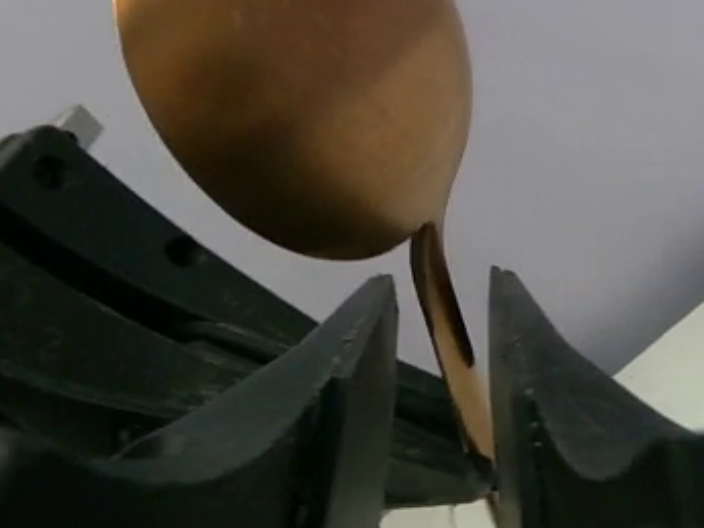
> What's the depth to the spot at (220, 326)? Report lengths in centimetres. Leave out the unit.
17.9
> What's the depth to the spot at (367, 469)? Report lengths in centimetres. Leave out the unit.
12.6
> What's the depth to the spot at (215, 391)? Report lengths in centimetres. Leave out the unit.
17.3
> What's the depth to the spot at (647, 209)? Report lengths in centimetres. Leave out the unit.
50.6
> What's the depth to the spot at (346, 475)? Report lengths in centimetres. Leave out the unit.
10.6
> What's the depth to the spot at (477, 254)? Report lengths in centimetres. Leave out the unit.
52.7
